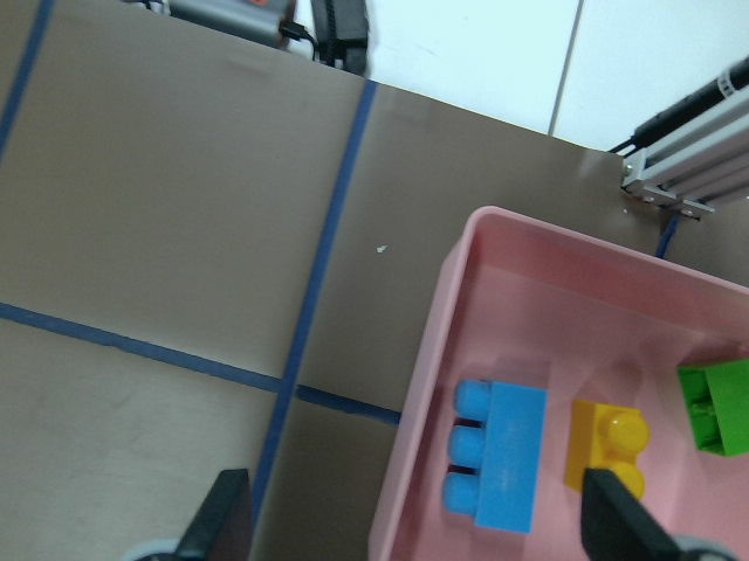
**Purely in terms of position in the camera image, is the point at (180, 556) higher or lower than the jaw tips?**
Lower

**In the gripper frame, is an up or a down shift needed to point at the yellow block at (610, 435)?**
Down

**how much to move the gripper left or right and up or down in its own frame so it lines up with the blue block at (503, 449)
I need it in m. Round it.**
0.07 m to the right, 0.08 m down

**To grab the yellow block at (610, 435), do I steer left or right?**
Right

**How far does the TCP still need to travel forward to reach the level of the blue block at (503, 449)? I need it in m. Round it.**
About 0.19 m

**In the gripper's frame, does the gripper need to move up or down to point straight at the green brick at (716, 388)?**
Down

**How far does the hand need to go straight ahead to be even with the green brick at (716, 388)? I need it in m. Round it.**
About 0.22 m

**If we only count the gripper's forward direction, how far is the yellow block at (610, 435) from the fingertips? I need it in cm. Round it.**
About 18 cm

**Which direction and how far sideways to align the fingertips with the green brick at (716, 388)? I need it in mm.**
222 mm to the right

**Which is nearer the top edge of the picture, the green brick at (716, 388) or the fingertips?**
The green brick at (716, 388)

